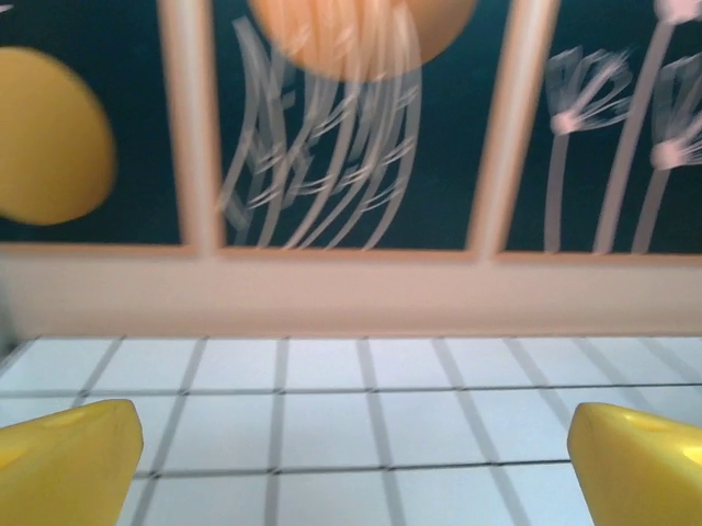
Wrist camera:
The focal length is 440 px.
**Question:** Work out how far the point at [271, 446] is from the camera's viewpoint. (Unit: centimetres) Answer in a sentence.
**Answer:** The point at [271, 446] has a depth from the camera of 39.7 cm.

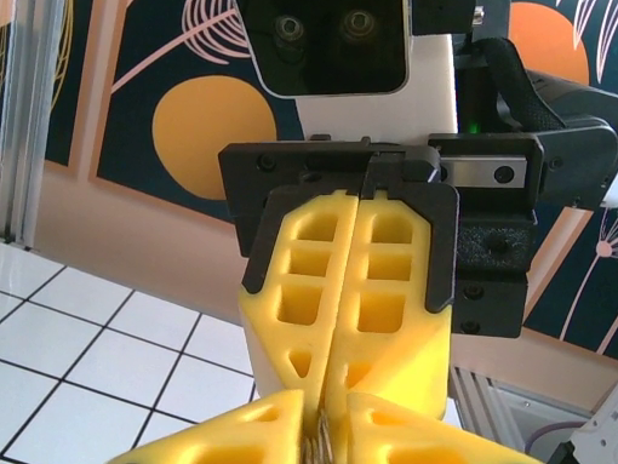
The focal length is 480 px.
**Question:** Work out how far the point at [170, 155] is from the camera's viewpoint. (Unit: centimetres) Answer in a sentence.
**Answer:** The point at [170, 155] has a depth from the camera of 69.4 cm.

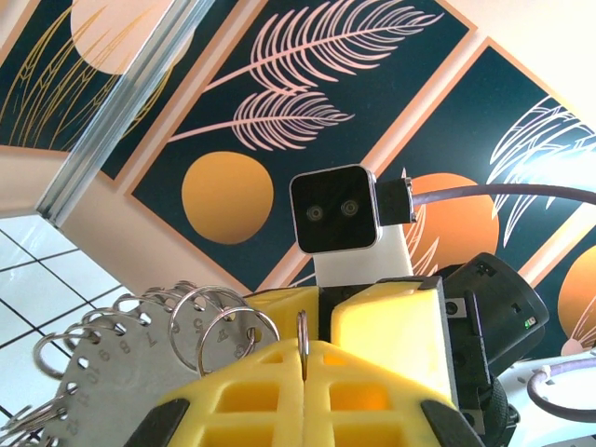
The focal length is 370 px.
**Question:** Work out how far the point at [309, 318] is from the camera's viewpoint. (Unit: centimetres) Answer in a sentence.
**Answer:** The point at [309, 318] has a depth from the camera of 15.0 cm.

